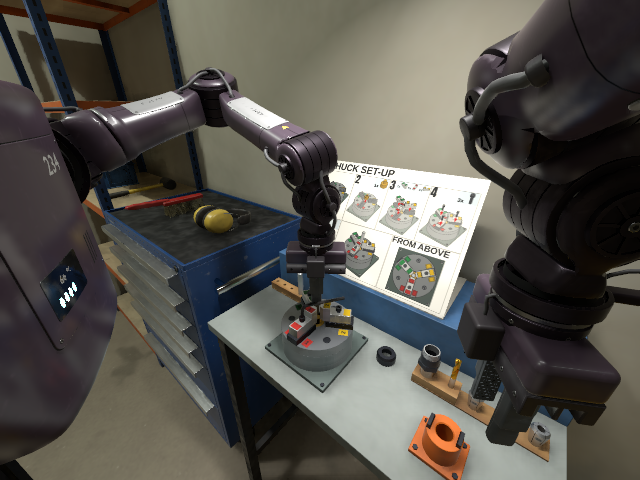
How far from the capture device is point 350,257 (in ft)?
2.289

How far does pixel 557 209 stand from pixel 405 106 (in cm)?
59.4

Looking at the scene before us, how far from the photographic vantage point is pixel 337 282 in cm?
71.1

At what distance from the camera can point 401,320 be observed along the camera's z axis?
61.7 cm

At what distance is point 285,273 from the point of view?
0.851 meters

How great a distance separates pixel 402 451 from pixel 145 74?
6.238ft

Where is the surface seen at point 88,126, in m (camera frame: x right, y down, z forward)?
(-0.334, -0.164, 0.388)

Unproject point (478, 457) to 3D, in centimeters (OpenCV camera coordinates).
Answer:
(25.0, 34.4, 42.4)

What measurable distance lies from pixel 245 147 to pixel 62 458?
1.535m

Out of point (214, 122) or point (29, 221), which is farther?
point (214, 122)

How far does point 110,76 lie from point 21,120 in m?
2.018

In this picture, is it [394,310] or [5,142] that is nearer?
[5,142]

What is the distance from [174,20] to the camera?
1116mm

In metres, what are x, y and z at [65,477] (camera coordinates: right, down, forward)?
(-1.030, 0.962, 1.088)

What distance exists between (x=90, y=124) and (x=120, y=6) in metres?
1.439

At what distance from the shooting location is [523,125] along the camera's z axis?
0.129 metres

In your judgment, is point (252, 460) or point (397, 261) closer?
point (397, 261)

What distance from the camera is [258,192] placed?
45.10 inches

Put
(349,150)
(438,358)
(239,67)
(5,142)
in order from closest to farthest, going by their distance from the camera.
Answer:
(5,142)
(438,358)
(349,150)
(239,67)

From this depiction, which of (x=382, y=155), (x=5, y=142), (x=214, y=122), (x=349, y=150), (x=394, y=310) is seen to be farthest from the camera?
(x=349, y=150)

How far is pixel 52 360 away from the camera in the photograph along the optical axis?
0.212 meters

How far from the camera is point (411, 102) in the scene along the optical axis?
64.1 centimetres

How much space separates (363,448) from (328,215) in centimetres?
38.4
